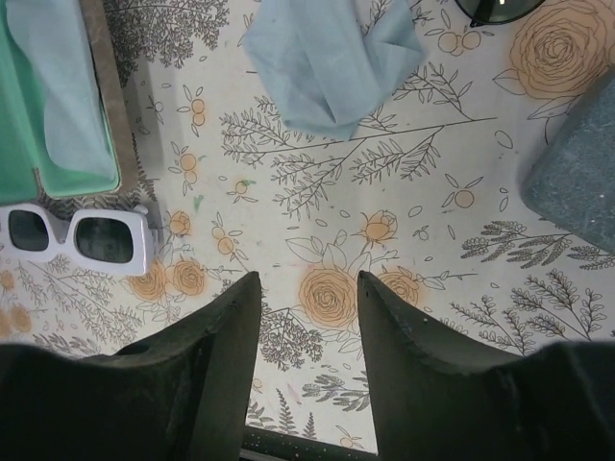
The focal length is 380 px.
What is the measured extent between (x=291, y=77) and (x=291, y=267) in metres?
0.112

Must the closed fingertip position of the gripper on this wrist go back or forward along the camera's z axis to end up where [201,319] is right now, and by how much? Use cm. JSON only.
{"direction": "back", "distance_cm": 5.4}

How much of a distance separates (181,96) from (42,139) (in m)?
0.091

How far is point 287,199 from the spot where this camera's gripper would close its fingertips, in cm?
9.1

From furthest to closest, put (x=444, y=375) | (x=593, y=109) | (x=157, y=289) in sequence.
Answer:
(x=157, y=289) > (x=593, y=109) > (x=444, y=375)

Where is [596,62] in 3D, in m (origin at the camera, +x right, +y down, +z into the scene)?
(0.124, -0.075, 0.163)

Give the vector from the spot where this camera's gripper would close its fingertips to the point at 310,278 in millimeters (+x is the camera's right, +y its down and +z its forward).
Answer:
(1, 8, 87)

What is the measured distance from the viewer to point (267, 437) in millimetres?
278

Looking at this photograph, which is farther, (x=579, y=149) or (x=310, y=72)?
(x=310, y=72)

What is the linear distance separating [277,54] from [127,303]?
222mm

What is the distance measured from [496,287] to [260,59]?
0.596 feet

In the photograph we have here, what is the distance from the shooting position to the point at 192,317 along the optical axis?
9.8 centimetres

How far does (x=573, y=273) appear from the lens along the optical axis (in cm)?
18.3

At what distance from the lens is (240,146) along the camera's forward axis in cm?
23.3

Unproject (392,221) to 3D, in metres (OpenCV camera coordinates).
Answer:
(0.045, -0.007, 0.210)

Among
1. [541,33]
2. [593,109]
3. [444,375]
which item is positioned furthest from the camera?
[541,33]

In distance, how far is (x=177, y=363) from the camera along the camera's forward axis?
0.063 meters

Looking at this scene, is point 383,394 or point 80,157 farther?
point 80,157

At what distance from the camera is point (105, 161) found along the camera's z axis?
0.229m

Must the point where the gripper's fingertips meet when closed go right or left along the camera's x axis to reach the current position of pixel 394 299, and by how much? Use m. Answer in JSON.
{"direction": "right", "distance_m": 0.026}

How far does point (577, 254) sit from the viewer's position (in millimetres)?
181

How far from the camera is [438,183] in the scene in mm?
197

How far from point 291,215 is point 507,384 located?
194 mm

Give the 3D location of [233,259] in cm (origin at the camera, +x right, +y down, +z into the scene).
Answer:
(-5.3, 1.7, 25.4)

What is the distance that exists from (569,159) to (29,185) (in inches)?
11.59

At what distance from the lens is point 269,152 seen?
0.746 ft
